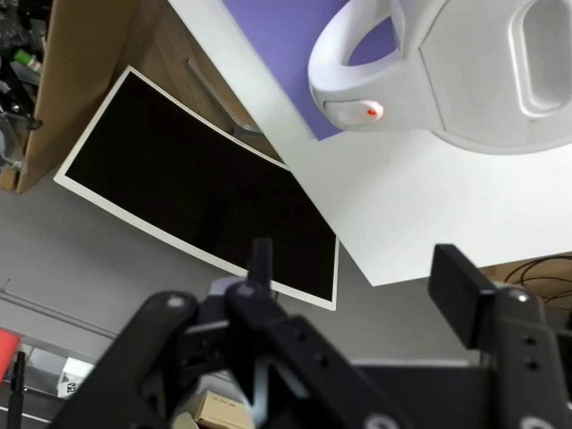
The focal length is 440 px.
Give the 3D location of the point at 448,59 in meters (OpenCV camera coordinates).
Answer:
(0.074, -0.071, 0.203)

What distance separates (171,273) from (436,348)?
1.000 meters

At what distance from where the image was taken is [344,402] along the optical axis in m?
0.073

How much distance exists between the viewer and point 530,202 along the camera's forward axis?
1.656ft

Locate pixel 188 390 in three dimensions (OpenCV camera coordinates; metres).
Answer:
(-0.026, 0.047, 0.116)

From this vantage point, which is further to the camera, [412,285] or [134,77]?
[412,285]

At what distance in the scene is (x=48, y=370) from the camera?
1009mm

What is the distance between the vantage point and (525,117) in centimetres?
21.8

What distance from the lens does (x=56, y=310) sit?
90.6 cm

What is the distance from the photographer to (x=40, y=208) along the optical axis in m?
0.997

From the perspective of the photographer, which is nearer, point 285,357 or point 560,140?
point 285,357

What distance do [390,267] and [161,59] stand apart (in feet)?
3.044

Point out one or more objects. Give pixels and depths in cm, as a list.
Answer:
- button (349,111): 23.8 cm
- black-screened monitor (200,185): 110.6 cm

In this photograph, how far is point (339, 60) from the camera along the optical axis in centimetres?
25.5

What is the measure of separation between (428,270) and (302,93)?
12.94 inches

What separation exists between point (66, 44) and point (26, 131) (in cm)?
20.5

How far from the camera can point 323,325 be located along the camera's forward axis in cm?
132.3

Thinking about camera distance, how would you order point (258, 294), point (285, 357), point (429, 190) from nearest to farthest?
point (285, 357), point (258, 294), point (429, 190)
